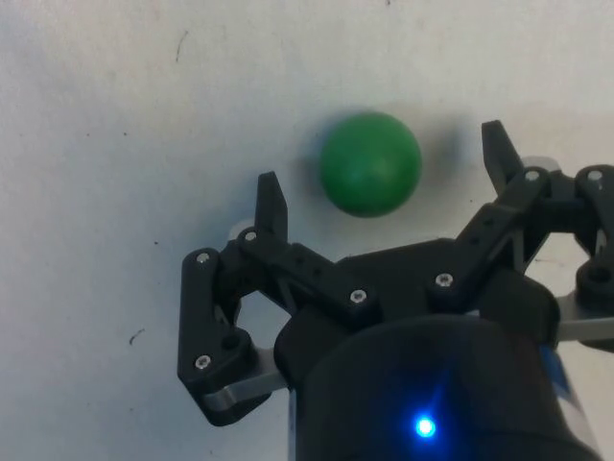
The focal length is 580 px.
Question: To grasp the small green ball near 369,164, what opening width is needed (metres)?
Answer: roughly 0.040 metres

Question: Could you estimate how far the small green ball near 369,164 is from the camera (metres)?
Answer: The small green ball near 369,164 sits about 0.219 metres away.

